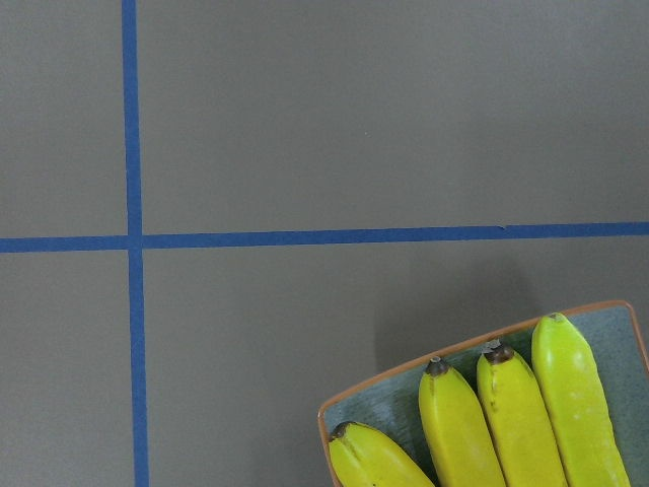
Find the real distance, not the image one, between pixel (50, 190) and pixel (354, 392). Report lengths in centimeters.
approx. 25.3 centimeters
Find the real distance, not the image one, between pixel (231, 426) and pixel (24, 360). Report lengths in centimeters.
approx. 15.4 centimeters
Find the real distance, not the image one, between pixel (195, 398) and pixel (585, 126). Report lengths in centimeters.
approx. 35.1 centimeters
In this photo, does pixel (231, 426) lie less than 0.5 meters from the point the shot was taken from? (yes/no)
yes
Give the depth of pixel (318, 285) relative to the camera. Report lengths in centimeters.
approx. 34.3 centimeters
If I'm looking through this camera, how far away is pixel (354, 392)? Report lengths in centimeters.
approx. 28.4 centimeters
